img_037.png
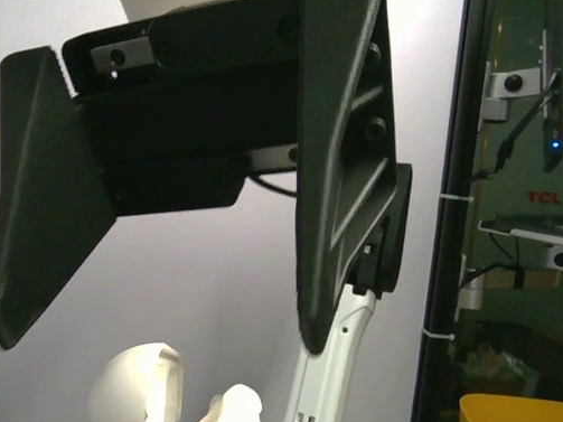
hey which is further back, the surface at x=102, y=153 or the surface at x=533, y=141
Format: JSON {"result": "surface at x=533, y=141"}
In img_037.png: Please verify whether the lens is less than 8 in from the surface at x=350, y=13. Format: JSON {"result": true}
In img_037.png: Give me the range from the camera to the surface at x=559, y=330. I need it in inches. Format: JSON {"result_in": 112.9}
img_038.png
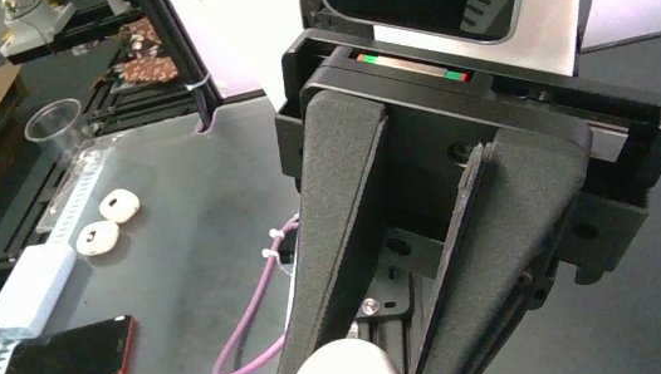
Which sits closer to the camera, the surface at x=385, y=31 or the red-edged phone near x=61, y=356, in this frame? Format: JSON {"result": "surface at x=385, y=31"}
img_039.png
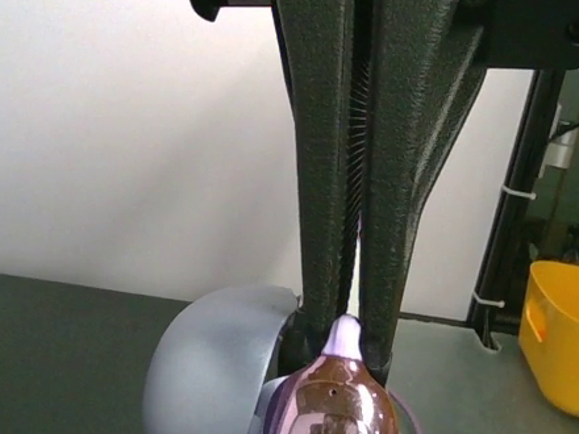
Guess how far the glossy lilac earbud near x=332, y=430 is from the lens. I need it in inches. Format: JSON {"result_in": 2.9}
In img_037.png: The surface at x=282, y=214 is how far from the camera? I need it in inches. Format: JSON {"result_in": 28.8}
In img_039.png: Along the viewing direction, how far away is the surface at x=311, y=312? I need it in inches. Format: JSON {"result_in": 3.5}
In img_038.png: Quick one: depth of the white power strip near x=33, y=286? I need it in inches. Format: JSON {"result_in": 24.4}
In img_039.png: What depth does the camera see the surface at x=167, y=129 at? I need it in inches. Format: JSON {"result_in": 29.4}
